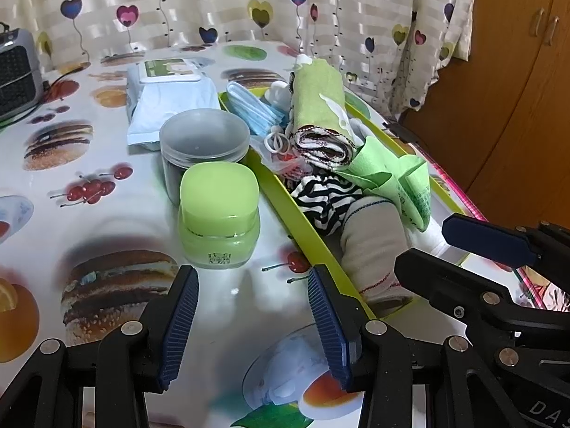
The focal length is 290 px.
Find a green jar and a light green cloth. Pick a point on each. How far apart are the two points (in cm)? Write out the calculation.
Green jar: pixel (217, 216), depth: about 15.7 cm
Light green cloth: pixel (375, 166), depth: about 19.7 cm
Offset across the image: about 11.5 cm
Depth offset = 19.7 - 15.7 = 4.0 cm
Distance = sqrt(offset across the image^2 + depth offset^2) = sqrt(11.5^2 + 4.0^2) = 12.2 cm
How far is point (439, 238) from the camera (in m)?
0.203
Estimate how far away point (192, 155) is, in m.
0.190
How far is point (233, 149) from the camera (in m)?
0.198
